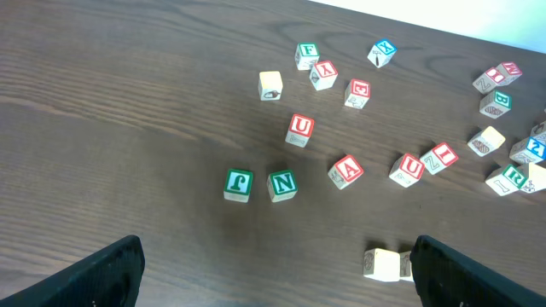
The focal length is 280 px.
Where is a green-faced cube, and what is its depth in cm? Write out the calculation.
Pixel: (237, 187)
Edges: (235, 201), (240, 170)
Apparent size = sqrt((240 - 235)^2 + (201 - 170)^2) = 31 px
Actual size: about 3.8 cm
Depth = focal length * actual size / apparent size = 280 * 3.8 / 31 = 34.3 cm
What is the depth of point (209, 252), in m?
0.319
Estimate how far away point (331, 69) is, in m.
0.427
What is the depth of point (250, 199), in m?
0.352
